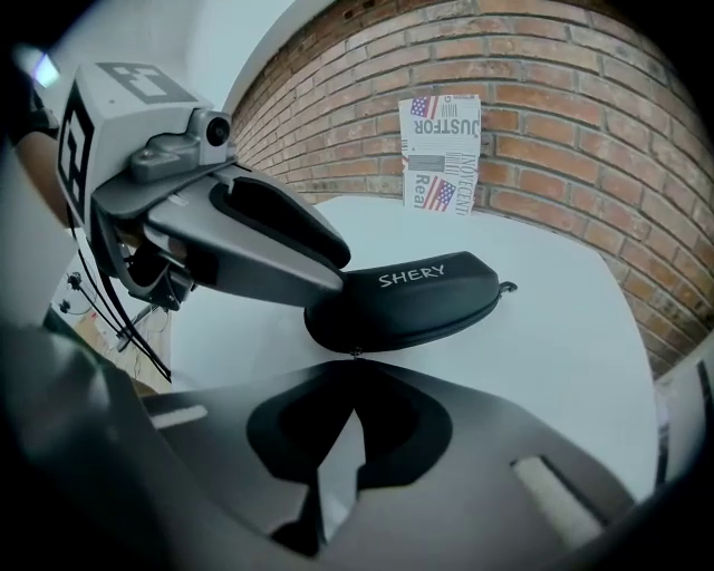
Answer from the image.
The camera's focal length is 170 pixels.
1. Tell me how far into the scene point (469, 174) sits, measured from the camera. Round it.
That's 11 in.
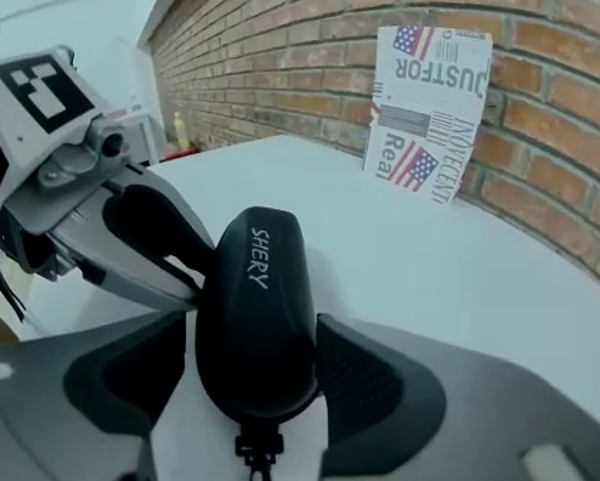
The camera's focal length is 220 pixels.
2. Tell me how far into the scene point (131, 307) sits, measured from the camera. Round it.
That's 6 in.
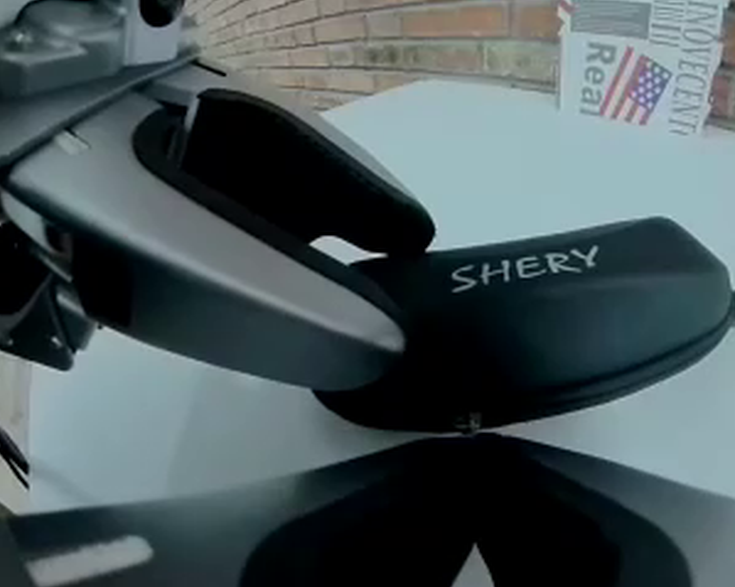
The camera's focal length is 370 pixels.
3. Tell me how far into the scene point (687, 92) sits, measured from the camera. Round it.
That's 9 in.
